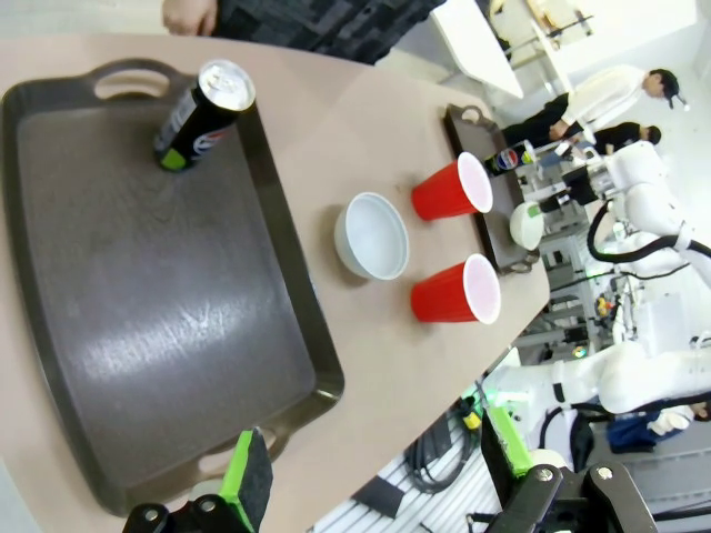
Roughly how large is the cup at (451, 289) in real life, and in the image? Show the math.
Real size ~ 13.0 cm
Opposite edges: (412, 289), (499, 289)
Apparent size = 499 - 412 = 87 px
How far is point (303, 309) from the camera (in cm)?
45.6
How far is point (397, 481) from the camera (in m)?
0.735
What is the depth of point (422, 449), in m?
0.773
